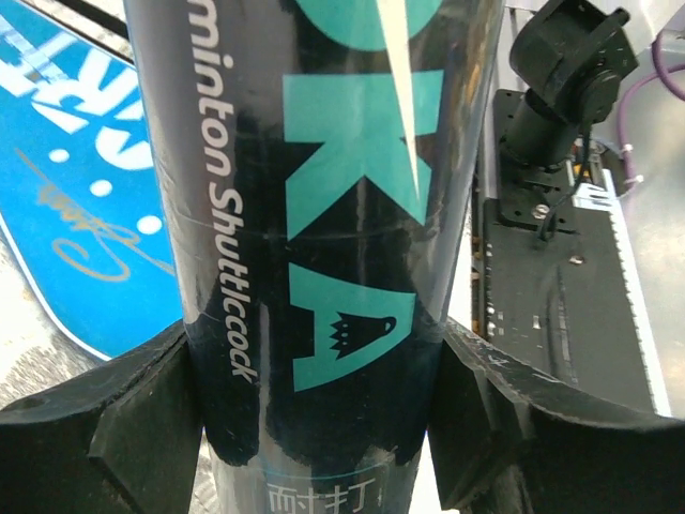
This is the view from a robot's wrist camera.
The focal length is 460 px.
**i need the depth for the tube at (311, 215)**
0.072 meters

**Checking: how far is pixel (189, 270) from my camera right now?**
0.086 meters

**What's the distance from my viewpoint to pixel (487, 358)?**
0.102 meters

